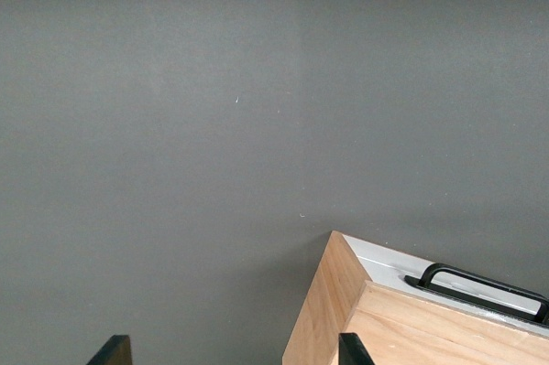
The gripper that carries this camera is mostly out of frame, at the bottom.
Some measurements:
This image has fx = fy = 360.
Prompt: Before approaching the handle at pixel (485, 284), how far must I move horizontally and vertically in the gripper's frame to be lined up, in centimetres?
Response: You'd move 30.9 cm right and 4.5 cm down.

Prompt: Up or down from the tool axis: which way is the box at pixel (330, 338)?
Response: Go down.

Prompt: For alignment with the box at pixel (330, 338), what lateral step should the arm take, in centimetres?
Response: 9.7 cm right, roughly.

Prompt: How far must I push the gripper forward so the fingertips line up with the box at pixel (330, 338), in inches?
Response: The box at pixel (330, 338): 10.2 in.

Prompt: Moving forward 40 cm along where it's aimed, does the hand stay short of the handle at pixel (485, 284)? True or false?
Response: False.

